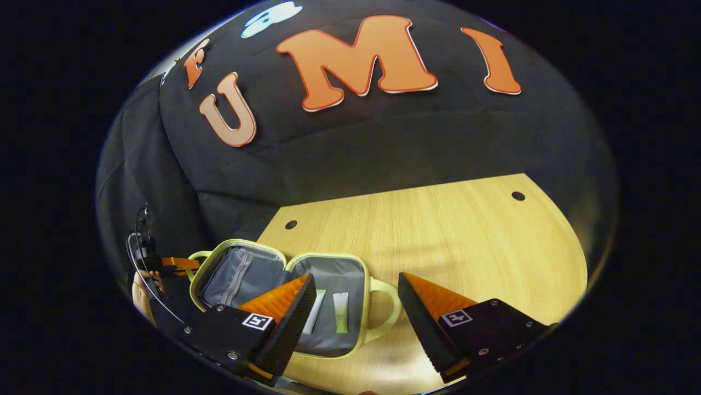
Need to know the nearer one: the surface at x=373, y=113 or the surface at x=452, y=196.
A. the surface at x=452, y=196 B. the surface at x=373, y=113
B

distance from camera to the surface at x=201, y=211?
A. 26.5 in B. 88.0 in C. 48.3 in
A

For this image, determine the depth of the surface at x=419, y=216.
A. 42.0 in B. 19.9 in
B

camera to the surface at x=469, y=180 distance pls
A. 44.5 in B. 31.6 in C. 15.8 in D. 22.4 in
D

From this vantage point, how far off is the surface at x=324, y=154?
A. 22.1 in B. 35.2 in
A

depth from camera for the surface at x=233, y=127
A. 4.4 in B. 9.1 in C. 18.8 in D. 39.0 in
C

